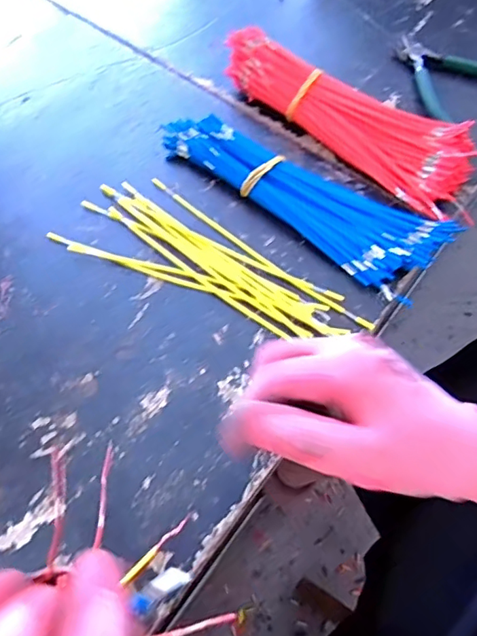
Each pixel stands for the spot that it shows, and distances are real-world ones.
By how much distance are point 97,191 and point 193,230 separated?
3.70 inches

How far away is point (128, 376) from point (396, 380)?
8.38 inches

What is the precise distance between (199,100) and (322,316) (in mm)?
261

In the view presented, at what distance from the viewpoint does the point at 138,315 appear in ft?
1.376

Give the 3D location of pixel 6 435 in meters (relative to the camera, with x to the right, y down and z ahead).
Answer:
(-0.161, 0.081, 0.377)

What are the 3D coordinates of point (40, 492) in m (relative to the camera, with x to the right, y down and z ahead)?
(-0.131, 0.115, 0.359)

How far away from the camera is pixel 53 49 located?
0.554 meters

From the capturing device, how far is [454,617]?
0.434 metres

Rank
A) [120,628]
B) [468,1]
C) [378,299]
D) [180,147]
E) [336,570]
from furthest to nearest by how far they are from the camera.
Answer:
1. [336,570]
2. [468,1]
3. [180,147]
4. [378,299]
5. [120,628]

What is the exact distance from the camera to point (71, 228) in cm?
45.3

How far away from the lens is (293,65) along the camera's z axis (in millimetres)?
491

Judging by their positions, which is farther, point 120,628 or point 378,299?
point 378,299

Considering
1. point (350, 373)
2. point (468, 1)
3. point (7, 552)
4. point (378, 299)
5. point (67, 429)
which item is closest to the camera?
point (350, 373)

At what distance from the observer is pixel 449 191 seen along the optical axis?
1.508ft

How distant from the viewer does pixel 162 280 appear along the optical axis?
43.1 cm

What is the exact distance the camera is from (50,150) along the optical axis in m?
0.489

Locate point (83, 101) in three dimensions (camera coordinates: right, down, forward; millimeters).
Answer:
(-150, -210, 514)

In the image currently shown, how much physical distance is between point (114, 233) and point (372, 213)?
0.712 feet

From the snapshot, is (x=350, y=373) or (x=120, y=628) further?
(x=350, y=373)

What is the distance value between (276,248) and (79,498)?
241 millimetres

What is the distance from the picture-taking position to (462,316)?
3.413 ft

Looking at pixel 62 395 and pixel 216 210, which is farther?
pixel 216 210

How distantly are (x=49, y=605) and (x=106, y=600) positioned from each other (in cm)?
1.8
